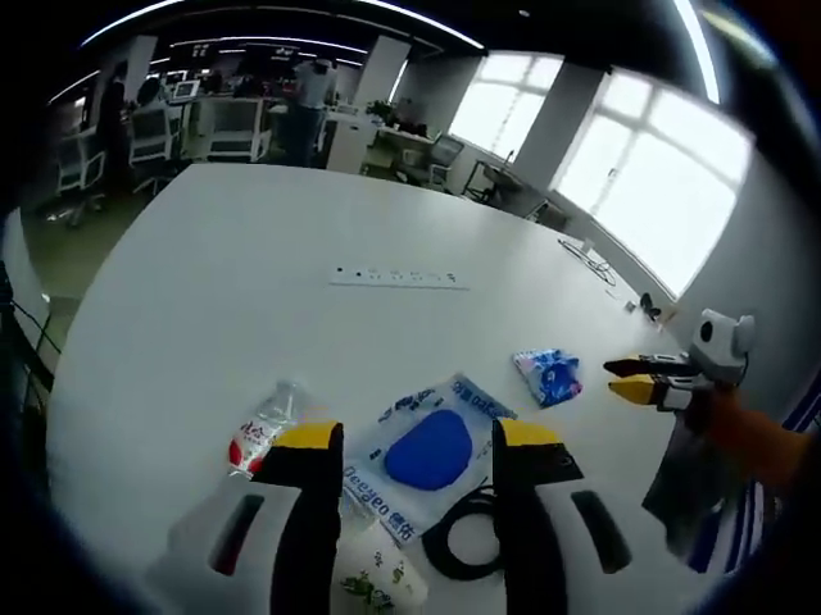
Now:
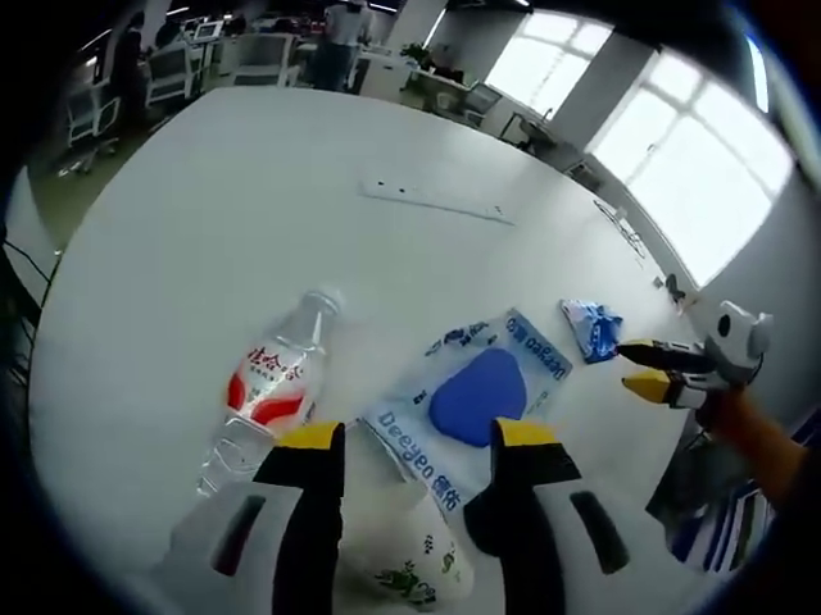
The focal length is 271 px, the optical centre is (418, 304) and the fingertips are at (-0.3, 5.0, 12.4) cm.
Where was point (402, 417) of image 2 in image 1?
[360, 469]
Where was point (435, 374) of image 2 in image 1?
[388, 435]
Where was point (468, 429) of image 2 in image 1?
[420, 477]
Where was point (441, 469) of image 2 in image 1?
[396, 508]
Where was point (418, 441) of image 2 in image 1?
[374, 486]
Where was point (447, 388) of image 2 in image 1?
[399, 446]
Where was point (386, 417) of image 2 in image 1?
[348, 469]
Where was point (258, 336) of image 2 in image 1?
[246, 411]
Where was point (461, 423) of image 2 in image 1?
[412, 472]
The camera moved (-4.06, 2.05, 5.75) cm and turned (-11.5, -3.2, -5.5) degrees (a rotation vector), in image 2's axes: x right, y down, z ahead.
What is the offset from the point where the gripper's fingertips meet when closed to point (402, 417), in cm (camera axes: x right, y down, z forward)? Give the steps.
Match in image 1: (360, 469)
Lens distortion: too large to triangulate
Depth by eye ≈ 18.3 cm
Right of the camera ≈ -1.1 cm
Down from the camera ≈ 8.1 cm
From the fingertips = (right, down, depth) − fingertips = (-1.1, 8.1, 18.3) − (-0.3, 5.0, 12.4) = (-0.8, 3.1, 5.9) cm
If I closed now, would that point be between the fingertips? no
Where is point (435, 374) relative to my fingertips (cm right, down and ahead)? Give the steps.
Match in image 1: (388, 435)
Lens distortion: too large to triangulate
Depth by eye ≈ 22.0 cm
Right of the camera ≈ 1.5 cm
Down from the camera ≈ 5.8 cm
From the fingertips = (right, down, depth) − fingertips = (1.5, 5.8, 22.0) − (-0.3, 5.0, 12.4) = (1.8, 0.8, 9.6) cm
If I closed now, would that point be between the fingertips? no
